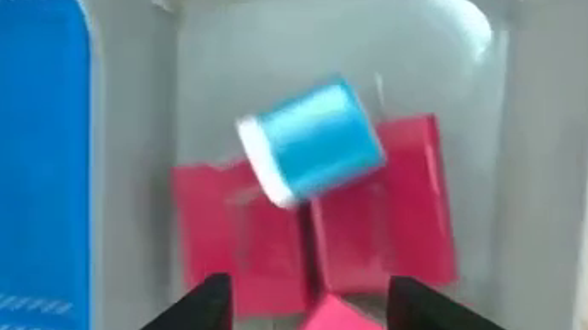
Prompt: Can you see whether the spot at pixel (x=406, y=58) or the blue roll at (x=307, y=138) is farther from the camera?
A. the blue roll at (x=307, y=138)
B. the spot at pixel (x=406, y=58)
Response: B

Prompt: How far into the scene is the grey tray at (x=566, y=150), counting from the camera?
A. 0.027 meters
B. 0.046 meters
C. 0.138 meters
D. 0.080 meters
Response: C

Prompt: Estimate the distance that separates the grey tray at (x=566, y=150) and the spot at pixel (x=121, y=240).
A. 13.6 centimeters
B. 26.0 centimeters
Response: A

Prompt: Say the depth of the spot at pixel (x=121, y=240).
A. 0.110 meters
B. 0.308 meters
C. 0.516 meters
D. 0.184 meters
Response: D

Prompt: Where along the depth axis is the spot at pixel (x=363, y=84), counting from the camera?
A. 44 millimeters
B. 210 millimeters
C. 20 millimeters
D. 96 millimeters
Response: B

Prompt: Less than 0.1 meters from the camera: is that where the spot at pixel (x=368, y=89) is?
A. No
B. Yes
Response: A

